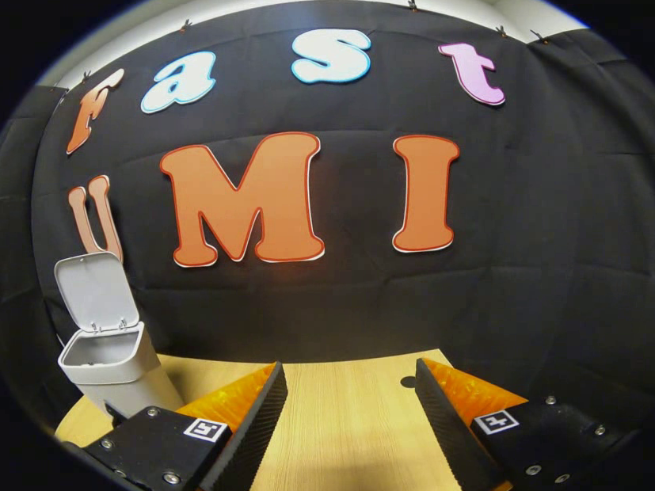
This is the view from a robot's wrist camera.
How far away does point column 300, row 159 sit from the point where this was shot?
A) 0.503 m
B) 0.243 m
A)
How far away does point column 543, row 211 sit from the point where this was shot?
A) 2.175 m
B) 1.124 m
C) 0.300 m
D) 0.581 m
D)
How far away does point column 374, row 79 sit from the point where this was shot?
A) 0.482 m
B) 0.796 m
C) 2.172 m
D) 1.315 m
A)
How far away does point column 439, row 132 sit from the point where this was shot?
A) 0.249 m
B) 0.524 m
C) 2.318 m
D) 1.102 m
B)
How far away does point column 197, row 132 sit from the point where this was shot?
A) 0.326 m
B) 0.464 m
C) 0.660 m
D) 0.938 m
B)
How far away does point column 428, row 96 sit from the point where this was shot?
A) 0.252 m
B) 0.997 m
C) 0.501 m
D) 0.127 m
C)
